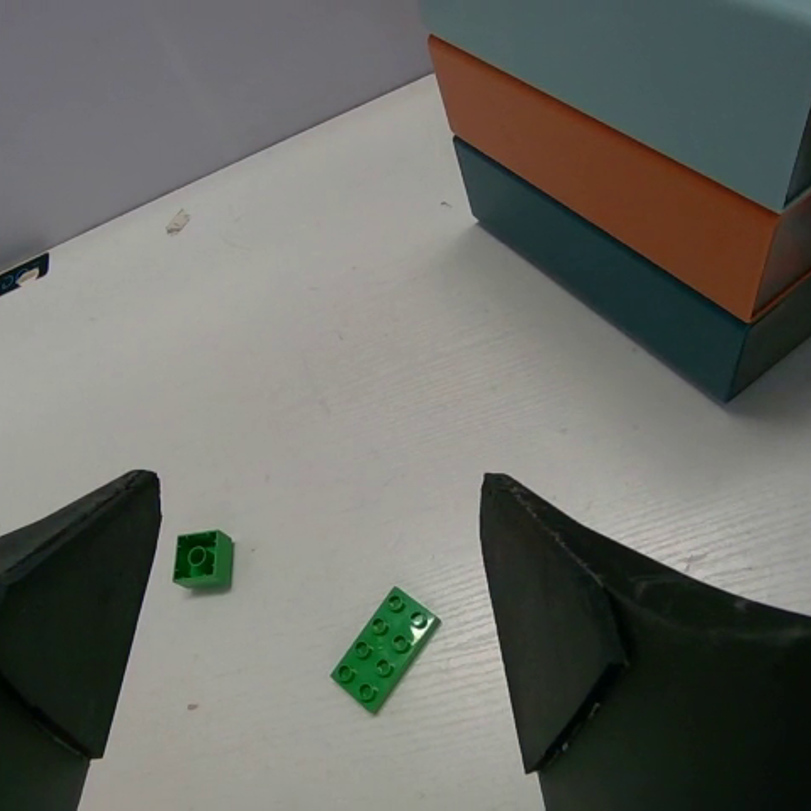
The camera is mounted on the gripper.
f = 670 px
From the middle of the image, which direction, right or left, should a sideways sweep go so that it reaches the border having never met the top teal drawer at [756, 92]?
left
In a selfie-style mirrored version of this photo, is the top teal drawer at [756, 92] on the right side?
no
